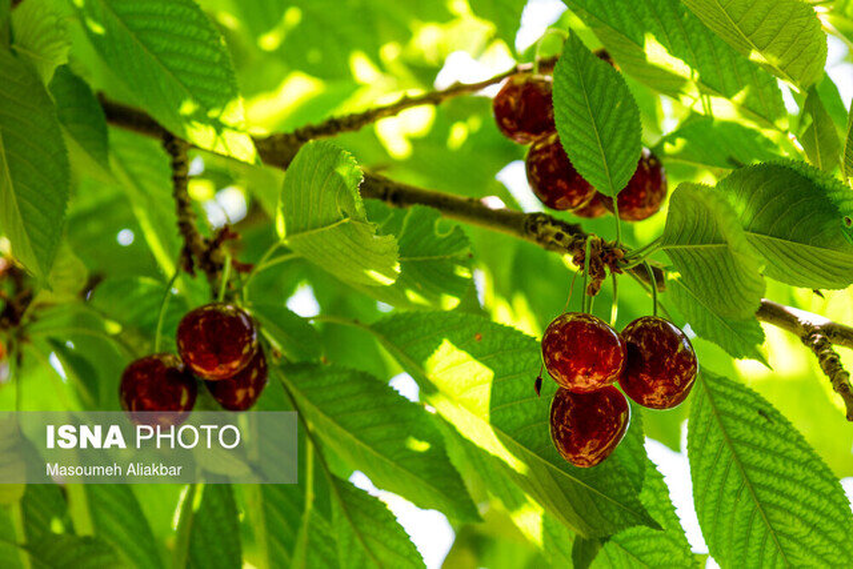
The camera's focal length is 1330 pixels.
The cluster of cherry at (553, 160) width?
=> ~1.6 inches.
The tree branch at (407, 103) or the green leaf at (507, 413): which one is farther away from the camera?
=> The tree branch.
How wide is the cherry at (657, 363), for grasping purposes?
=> ~0.8 inches.
